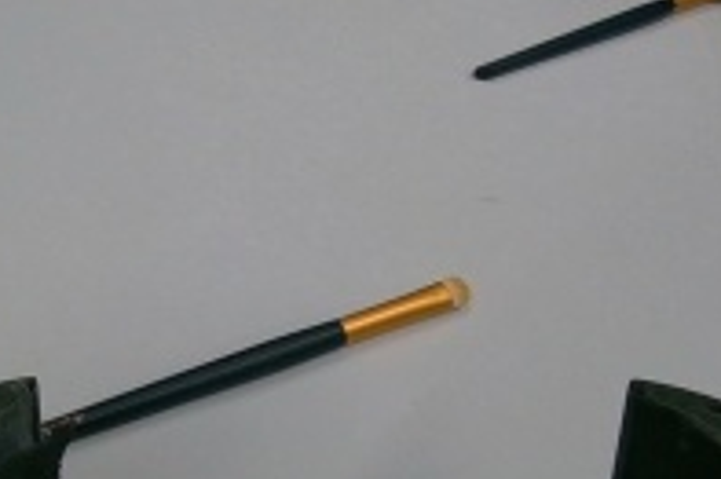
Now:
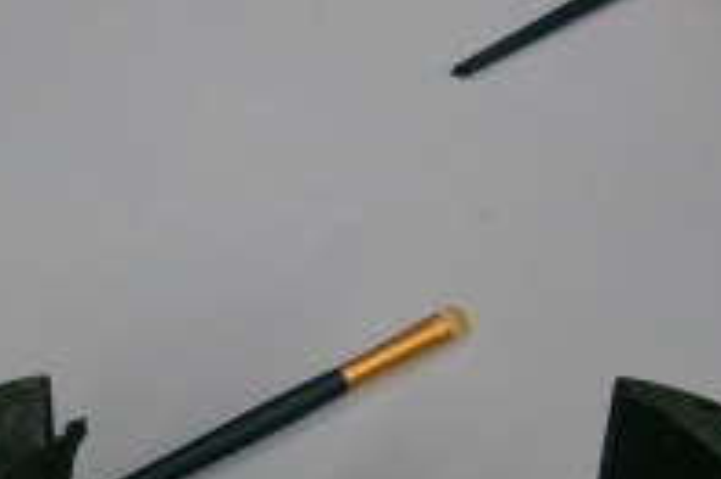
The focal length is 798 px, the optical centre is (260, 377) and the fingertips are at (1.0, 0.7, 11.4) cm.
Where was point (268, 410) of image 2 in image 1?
[265, 350]
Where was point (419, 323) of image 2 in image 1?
[421, 288]
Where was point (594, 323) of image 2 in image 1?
[596, 308]
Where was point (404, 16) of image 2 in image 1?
[429, 21]
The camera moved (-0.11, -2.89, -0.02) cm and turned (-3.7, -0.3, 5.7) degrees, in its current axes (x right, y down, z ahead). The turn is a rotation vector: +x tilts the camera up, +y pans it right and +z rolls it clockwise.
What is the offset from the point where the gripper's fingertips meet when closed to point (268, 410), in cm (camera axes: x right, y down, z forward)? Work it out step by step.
In image 1: (265, 350)
Lens distortion: small
Corrected for the turn = (265, 350) rotated by (3.7, 0.3, -5.7) degrees = (264, 298)
Disparity in y = 298 - 410 = -112 px
Pixels from centre = 298 - 377 = -79 px
Depth = (focal length * move down - pixels from centre * move ahead) / disparity = (798 * (-2.89) - (-79) * (-0.02)) / (-112) = (-2306.22 - 1.58) / (-112) = -2307.8 / (-112) = 20.6 cm
Right of the camera = (x - centre x) * depth / focal length = (268 - 260) * 20.6 / 798 = 0.2 cm
Down from the camera = (y - centre y) * depth / focal length = (410 - 377) * 20.6 / 798 = 0.9 cm
From the fingertips = (right, down, depth) - fingertips = (0.2, 0.9, 20.6) - (1.0, 0.7, 11.4) = (-0.8, 0.2, 9.2) cm
Between the fingers? no
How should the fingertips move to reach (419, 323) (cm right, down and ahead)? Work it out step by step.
In image 1: (421, 288)
Lens distortion: small
Corrected for the turn = (421, 288) rotated by (3.7, 0.3, -5.7) degrees = (415, 219)
Disparity in y = 219 - 323 = -104 px
Pixels from centre = 219 - 377 = -158 px
Depth = (focal length * move down - pixels from centre * move ahead) / disparity = (798 * (-2.89) - (-158) * (-0.02)) / (-104) = (-2306.22 - 3.16) / (-104) = -2309.38 / (-104) = 22.2 cm
Right of the camera = (x - centre x) * depth / focal length = (419 - 260) * 22.2 / 798 = 4.4 cm
Down from the camera = (y - centre y) * depth / focal length = (323 - 377) * 22.2 / 798 = -1.5 cm
From the fingertips = (right, down, depth) - fingertips = (4.4, -1.5, 22.2) - (1.0, 0.7, 11.4) = (3.4, -2.2, 10.8) cm
Between the fingers? no
